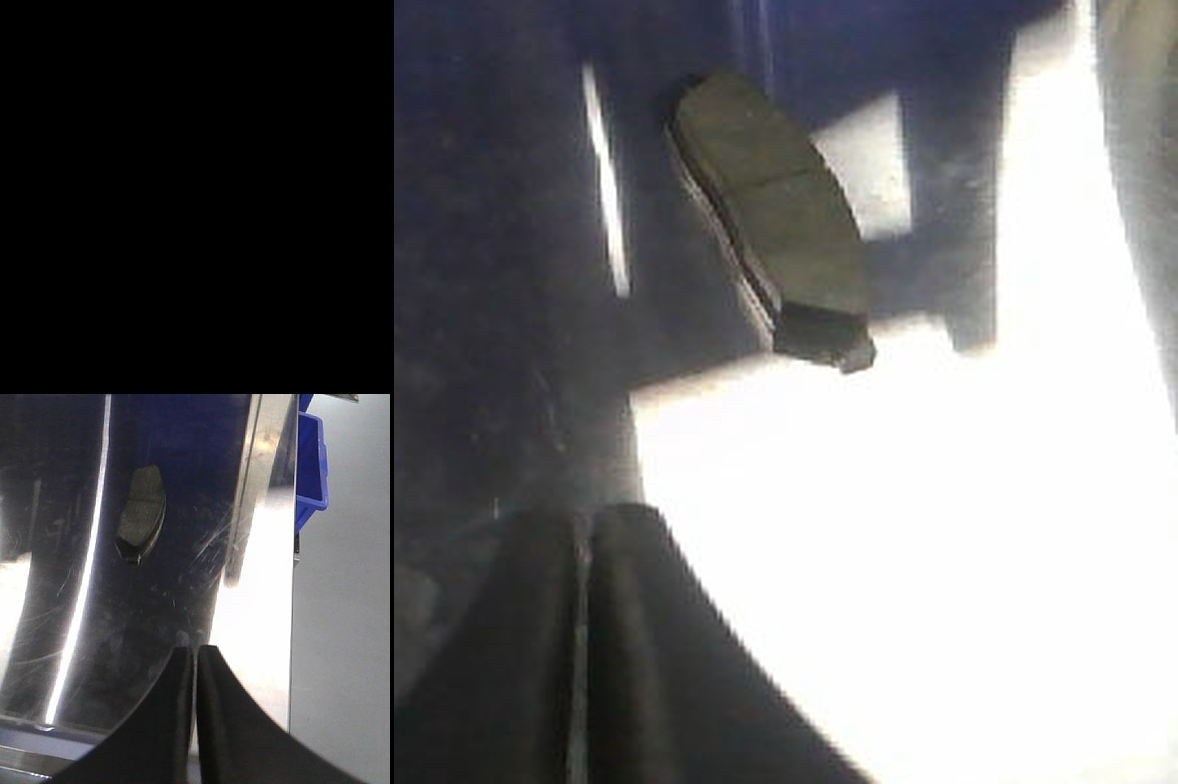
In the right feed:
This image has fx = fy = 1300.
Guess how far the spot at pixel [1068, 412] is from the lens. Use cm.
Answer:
35.3 cm
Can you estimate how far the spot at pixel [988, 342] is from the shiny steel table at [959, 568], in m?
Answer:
0.069 m
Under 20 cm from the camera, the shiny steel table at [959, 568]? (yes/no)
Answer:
no
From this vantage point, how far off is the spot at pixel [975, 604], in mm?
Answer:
317 mm
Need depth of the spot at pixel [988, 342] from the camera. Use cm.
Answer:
36.2 cm
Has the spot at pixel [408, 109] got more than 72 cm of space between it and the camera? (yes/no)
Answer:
no
